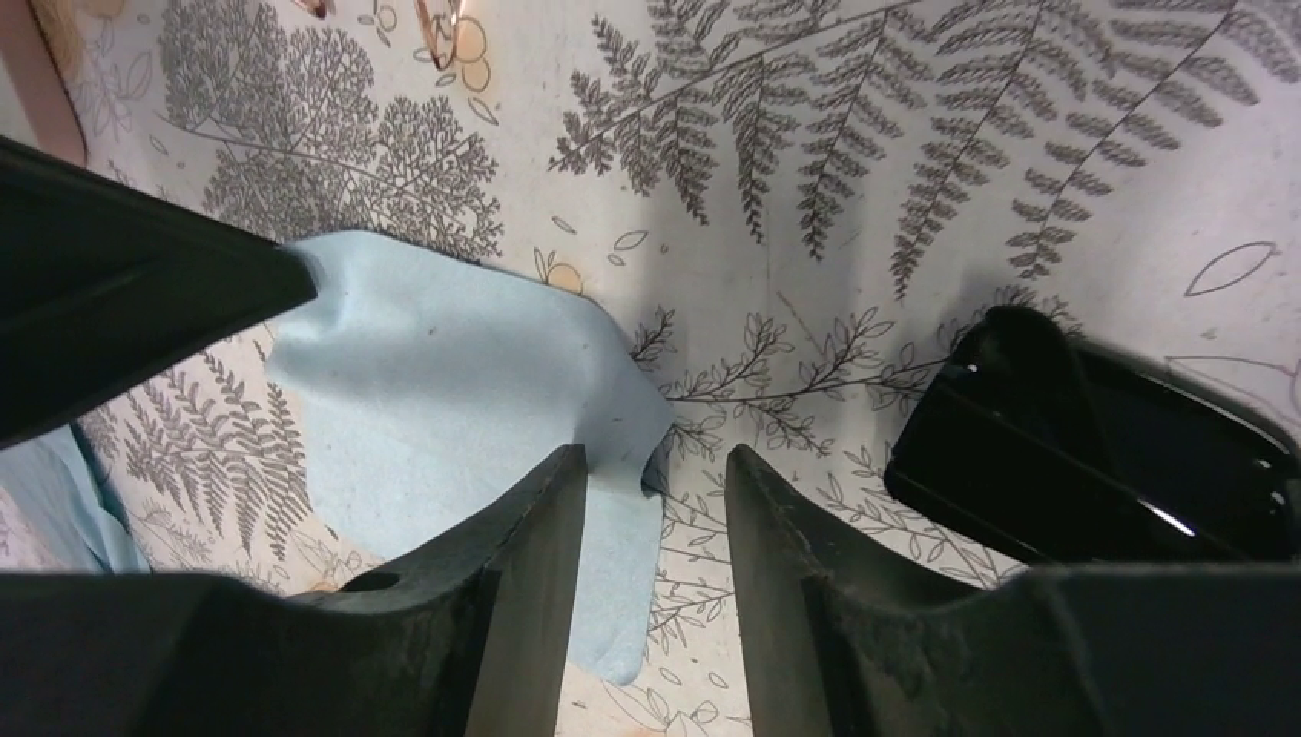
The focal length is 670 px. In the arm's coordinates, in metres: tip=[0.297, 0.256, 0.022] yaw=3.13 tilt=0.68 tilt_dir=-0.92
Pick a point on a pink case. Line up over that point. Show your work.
Pink case: pixel (60, 122)
Where the gripper would land: (683, 430)
Offset right in the image ≈ -0.231 m
Offset up in the image ≈ 0.073 m
Image right, in the arm's axes = (cos(yaw), sin(yaw)) = (cos(3.13), sin(3.13)) = (-1.000, 0.012)
Image up, in the arm's axes = (-sin(yaw), cos(yaw)) = (-0.012, -1.000)
Move = offset right × image right + offset up × image up = -0.231 × (-1.000, 0.012) + 0.073 × (-0.012, -1.000) = (0.230, -0.076) m
New position = tip + move = (0.297, 0.256) + (0.230, -0.076) = (0.527, 0.180) m
Distance to move = √(0.230² + (-0.076)²) = 0.242 m
Lined up already (within 0.02 m)? 0.242 ≥ 0.02, so no
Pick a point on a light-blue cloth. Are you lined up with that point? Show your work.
Light-blue cloth: pixel (457, 369)
Where the gripper would land: (683, 430)
Offset right in the image ≈ -0.066 m
Offset up in the image ≈ 0.007 m
Image right, in the arm's axes = (cos(yaw), sin(yaw)) = (cos(3.13), sin(3.13)) = (-1.000, 0.012)
Image up, in the arm's axes = (-sin(yaw), cos(yaw)) = (-0.012, -1.000)
Move = offset right × image right + offset up × image up = -0.066 × (-1.000, 0.012) + 0.007 × (-0.012, -1.000) = (0.066, -0.008) m
New position = tip + move = (0.297, 0.256) + (0.066, -0.008) = (0.363, 0.248) m
Distance to move = √(0.066² + (-0.008)²) = 0.066 m
Lined up (within 0.02 m)? 0.066 ≥ 0.02, so no
